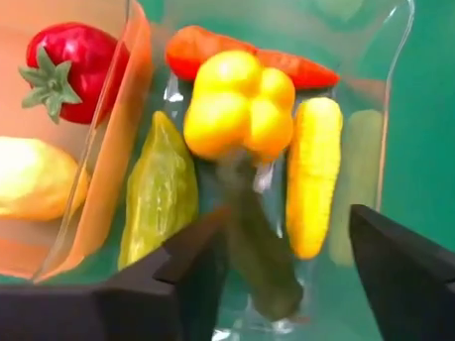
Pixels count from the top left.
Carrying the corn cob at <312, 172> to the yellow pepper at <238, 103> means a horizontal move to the left in the frame.
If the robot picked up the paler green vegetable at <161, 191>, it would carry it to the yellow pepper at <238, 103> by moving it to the right in the frame.
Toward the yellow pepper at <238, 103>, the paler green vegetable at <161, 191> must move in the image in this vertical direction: up.
